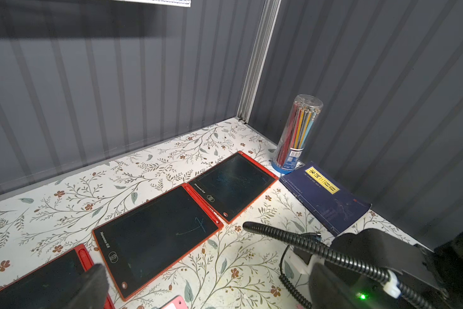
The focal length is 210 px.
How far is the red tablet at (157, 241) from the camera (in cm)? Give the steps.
Real span ≈ 13.7 cm
Edge pixels: (133, 209), (174, 263)
Apparent span = √((174 - 133)² + (263 - 209)²) = 68 px
Distance = focal length · real span / apparent span = 210 · 13.7 / 68 = 42.3 cm
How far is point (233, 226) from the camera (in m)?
0.457
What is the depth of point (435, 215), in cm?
50.7
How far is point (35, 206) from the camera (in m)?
0.423
